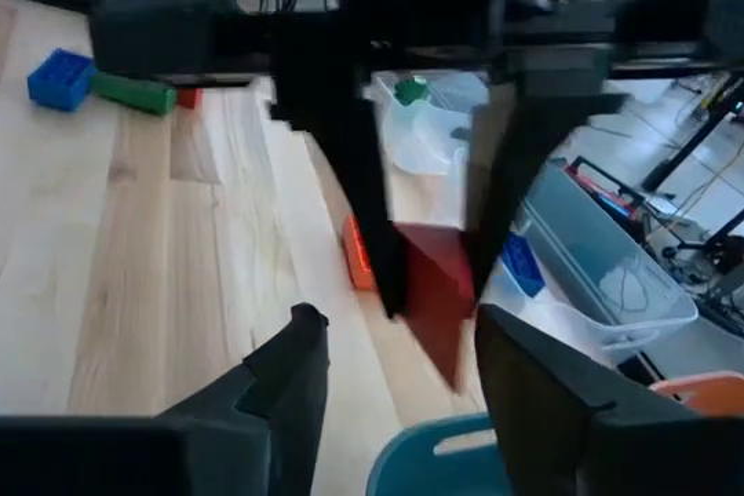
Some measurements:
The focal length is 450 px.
Q1. tcp to the small blue block at (x=59, y=81) along the approach axis, how far
A1. 28.9 cm.

Q2. wrist cam: the teal bin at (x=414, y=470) above or below the jaws' center line, how far
A2. 10.6 cm down.

Q3. How far apart sideways are the gripper tips and the teal bin, and in what direction?
A3. 1.5 cm to the right.

Q4. How much lateral travel brings the tool tip in line with the small blue block at (x=59, y=81)?
A4. 25.1 cm to the left.

